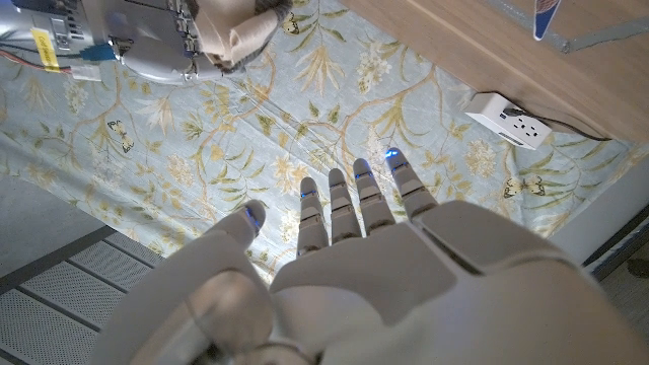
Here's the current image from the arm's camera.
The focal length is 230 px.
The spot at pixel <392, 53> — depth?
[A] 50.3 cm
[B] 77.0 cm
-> [A] 50.3 cm
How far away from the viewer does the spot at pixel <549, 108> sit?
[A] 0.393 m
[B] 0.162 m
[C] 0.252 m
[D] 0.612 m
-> [A] 0.393 m
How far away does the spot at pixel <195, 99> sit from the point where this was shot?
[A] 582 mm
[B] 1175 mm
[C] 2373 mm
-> [A] 582 mm
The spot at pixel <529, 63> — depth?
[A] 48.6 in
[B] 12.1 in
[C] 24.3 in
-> [B] 12.1 in
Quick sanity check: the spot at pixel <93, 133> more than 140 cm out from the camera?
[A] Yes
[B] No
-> [B] No
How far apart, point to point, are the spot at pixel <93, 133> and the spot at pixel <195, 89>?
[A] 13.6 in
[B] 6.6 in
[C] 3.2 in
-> [A] 13.6 in
